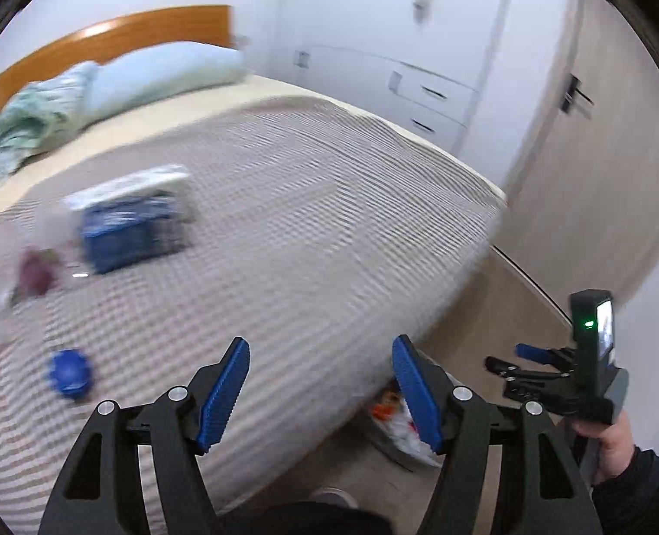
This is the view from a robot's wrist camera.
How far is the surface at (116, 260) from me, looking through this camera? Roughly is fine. Along the camera's viewing axis, the surface at (116, 260) is 22 centimeters out.
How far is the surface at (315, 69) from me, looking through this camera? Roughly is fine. Along the camera's viewing axis, the surface at (315, 69) is 141 centimeters out.
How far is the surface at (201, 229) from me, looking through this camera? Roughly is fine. Along the camera's viewing axis, the surface at (201, 229) is 29 centimeters out.
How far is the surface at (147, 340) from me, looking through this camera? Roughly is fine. Along the camera's viewing axis, the surface at (147, 340) is 18 centimeters out.
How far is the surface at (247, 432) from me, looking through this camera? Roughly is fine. Along the camera's viewing axis, the surface at (247, 432) is 16 centimeters out.
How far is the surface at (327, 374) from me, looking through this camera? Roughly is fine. Along the camera's viewing axis, the surface at (327, 374) is 21 centimeters out.
